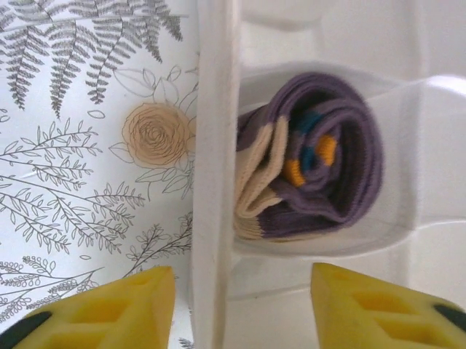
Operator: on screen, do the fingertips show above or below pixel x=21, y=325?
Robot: Above.
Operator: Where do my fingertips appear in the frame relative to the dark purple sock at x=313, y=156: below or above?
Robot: Below.
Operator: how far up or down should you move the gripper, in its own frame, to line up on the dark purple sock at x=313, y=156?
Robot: Up: 3.2 cm.
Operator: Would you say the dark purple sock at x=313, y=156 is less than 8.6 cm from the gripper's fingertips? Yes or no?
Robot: Yes.
